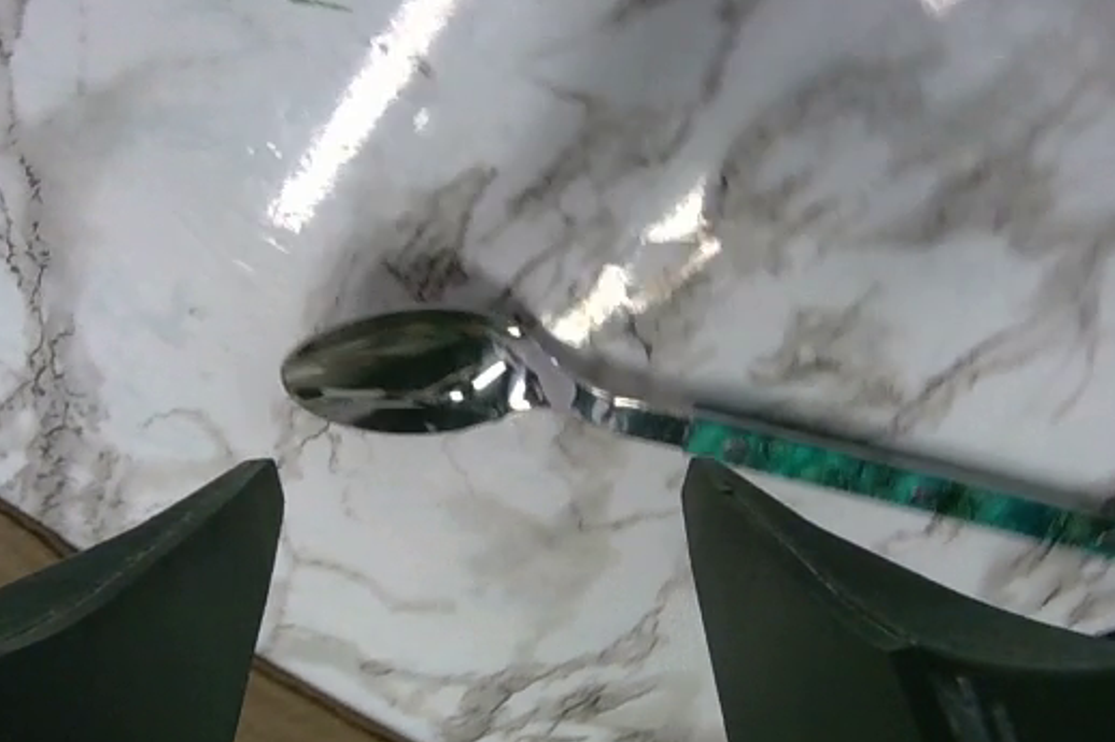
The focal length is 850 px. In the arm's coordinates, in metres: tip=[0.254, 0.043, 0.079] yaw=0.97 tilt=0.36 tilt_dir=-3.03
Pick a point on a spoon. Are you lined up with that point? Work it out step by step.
Spoon: at (679, 420)
Spot straight below the gripper: (553, 297)
Gap right in the image ≈ 0.033 m
Gap up in the image ≈ -0.025 m
Image right, in the arm's axes = (cos(yaw), sin(yaw)) = (cos(0.97), sin(0.97)) = (0.565, 0.825)
Image up, in the arm's axes = (-sin(yaw), cos(yaw)) = (-0.825, 0.565)
Move = gap right × image right + gap up × image up = 0.033 × (0.565, 0.825) + (-0.025) × (-0.825, 0.565) = (0.039, 0.013) m
Goal = tip + move = (0.254, 0.043) + (0.039, 0.013) = (0.293, 0.056) m
Length of the move = √(0.039² + 0.013²) = 0.041 m
Lined up (within 0.02 m)? 0.041 ≥ 0.02, so no
